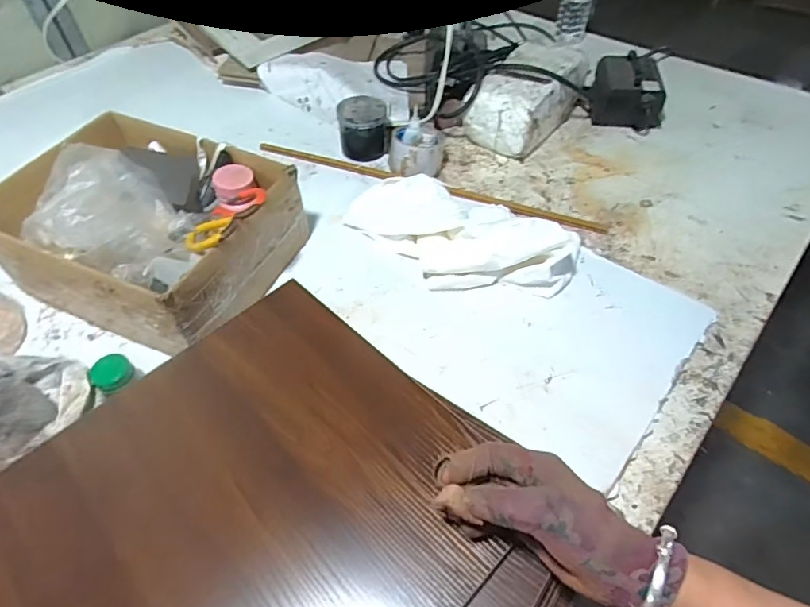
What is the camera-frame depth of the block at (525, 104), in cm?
89.3
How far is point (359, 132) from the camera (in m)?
0.81
